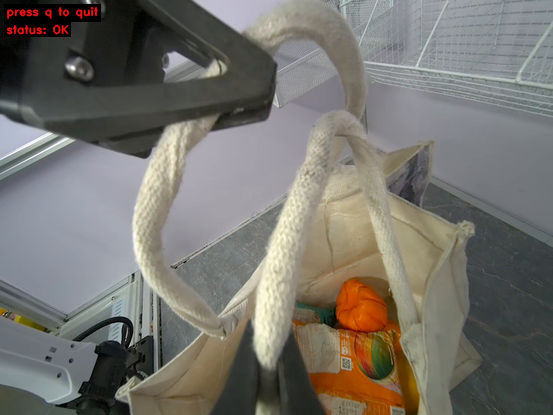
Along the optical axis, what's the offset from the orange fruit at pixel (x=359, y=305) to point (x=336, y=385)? about -5.3 cm
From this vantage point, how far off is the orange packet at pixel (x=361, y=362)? about 28.5 cm
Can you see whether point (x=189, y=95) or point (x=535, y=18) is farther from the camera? point (x=535, y=18)
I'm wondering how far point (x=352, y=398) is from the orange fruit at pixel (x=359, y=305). about 10.0 cm
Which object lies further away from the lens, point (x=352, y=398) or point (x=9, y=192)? point (x=9, y=192)
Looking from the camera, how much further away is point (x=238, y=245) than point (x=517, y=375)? about 30.6 cm
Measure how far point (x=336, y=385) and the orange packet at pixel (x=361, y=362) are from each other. about 3.8 cm
